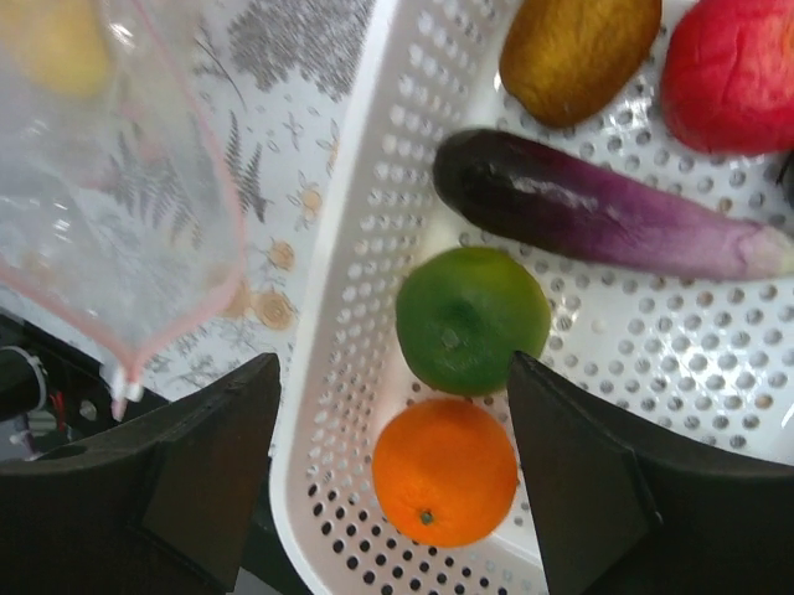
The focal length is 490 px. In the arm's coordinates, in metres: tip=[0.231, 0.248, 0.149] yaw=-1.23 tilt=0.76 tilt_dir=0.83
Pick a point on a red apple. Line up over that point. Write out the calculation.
Red apple: at (728, 67)
Spot straight below the gripper: (462, 314)
Gap right in the picture ≈ 0.087 m
Gap up in the picture ≈ 0.091 m
Picture right, in the arm's axes = (cos(yaw), sin(yaw)) = (cos(-1.23), sin(-1.23)) = (0.334, -0.942)
Picture up, in the arm's axes = (-sin(yaw), cos(yaw)) = (0.942, 0.334)
Move = gap right · picture right + gap up · picture up = 0.087 · (0.334, -0.942) + 0.091 · (0.942, 0.334) = (0.115, -0.052) m
New position = tip + move = (0.231, 0.248) + (0.115, -0.052) = (0.346, 0.196) m
Distance to move = √(0.115² + (-0.052)²) = 0.126 m
Lined up to begin with (within 0.02 m)? 0.126 ≥ 0.02, so no
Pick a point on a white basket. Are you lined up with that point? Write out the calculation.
White basket: at (696, 356)
Spot straight below the gripper: (462, 314)
Gap right in the picture ≈ 0.099 m
Gap up in the picture ≈ -0.025 m
Picture right, in the arm's axes = (cos(yaw), sin(yaw)) = (cos(-1.23), sin(-1.23)) = (0.334, -0.942)
Picture up, in the arm's axes = (-sin(yaw), cos(yaw)) = (0.942, 0.334)
Move = gap right · picture right + gap up · picture up = 0.099 · (0.334, -0.942) + (-0.025) · (0.942, 0.334) = (0.010, -0.102) m
New position = tip + move = (0.231, 0.248) + (0.010, -0.102) = (0.241, 0.146) m
Distance to move = √(0.010² + (-0.102)²) = 0.102 m
Lined up (within 0.02 m)? 0.102 ≥ 0.02, so no
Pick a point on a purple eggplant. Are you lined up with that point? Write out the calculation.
Purple eggplant: at (527, 192)
Spot straight below the gripper: (462, 314)
Gap right in the picture ≈ 0.024 m
Gap up in the picture ≈ 0.052 m
Picture right, in the arm's axes = (cos(yaw), sin(yaw)) = (cos(-1.23), sin(-1.23)) = (0.334, -0.942)
Picture up, in the arm's axes = (-sin(yaw), cos(yaw)) = (0.942, 0.334)
Move = gap right · picture right + gap up · picture up = 0.024 · (0.334, -0.942) + 0.052 · (0.942, 0.334) = (0.057, -0.005) m
New position = tip + move = (0.231, 0.248) + (0.057, -0.005) = (0.288, 0.243) m
Distance to move = √(0.057² + (-0.005)²) = 0.057 m
Lined up (within 0.02 m)? 0.057 ≥ 0.02, so no
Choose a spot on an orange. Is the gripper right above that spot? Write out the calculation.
Orange: at (444, 467)
Spot straight below the gripper: (462, 314)
Gap right in the picture ≈ -0.005 m
Gap up in the picture ≈ -0.074 m
Picture right, in the arm's axes = (cos(yaw), sin(yaw)) = (cos(-1.23), sin(-1.23)) = (0.334, -0.942)
Picture up, in the arm's axes = (-sin(yaw), cos(yaw)) = (0.942, 0.334)
Move = gap right · picture right + gap up · picture up = -0.005 · (0.334, -0.942) + (-0.074) · (0.942, 0.334) = (-0.071, -0.020) m
New position = tip + move = (0.231, 0.248) + (-0.071, -0.020) = (0.160, 0.228) m
Distance to move = √((-0.071)² + (-0.020)²) = 0.074 m
Lined up (within 0.02 m)? 0.074 ≥ 0.02, so no
